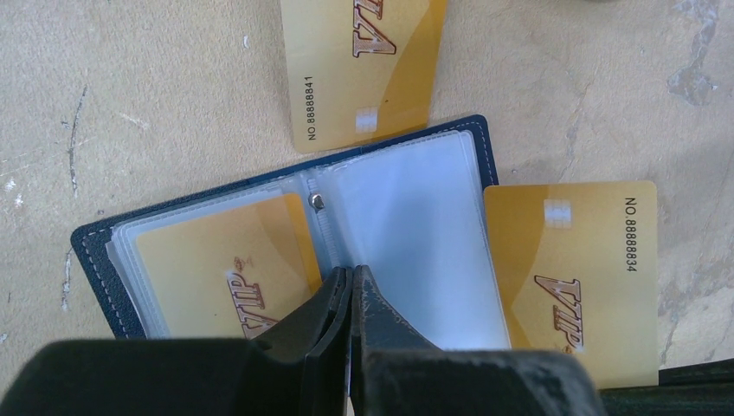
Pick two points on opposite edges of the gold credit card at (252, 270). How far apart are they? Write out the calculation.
True size ~ 5.6 cm
Edge pixels: (155, 296), (314, 254)
Size in pixels = sqrt((314 - 155)**2 + (296 - 254)**2) = 164 px
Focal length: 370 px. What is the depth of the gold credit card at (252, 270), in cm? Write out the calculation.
Distance from the camera = focal length * true size / size in pixels = 370 * 5.6 / 164 = 12.6 cm
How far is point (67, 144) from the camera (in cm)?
11.9
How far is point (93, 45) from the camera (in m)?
0.117
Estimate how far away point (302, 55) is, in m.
0.131
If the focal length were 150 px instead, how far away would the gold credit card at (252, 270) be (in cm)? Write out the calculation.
Distance from the camera = focal length * true size / size in pixels = 150 * 5.6 / 164 = 5.1 cm
